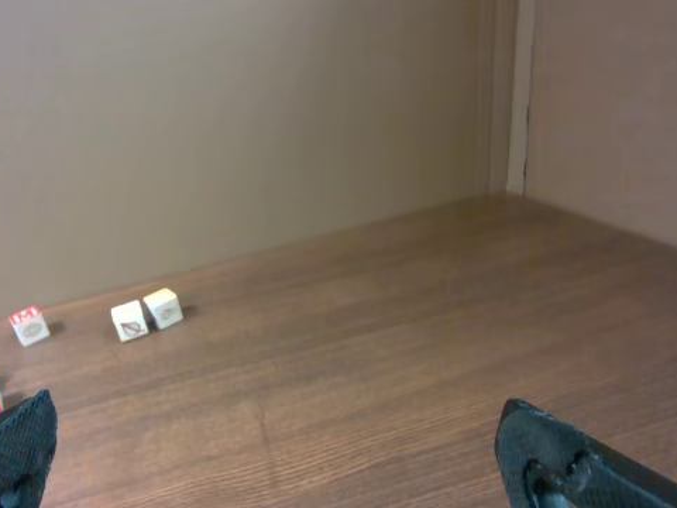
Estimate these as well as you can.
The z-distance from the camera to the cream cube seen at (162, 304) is 0.50 m.
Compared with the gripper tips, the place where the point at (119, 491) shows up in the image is lower.
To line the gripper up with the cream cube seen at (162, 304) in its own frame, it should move 0.13 m left and 0.19 m down.
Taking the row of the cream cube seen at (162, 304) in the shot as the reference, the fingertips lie below it.
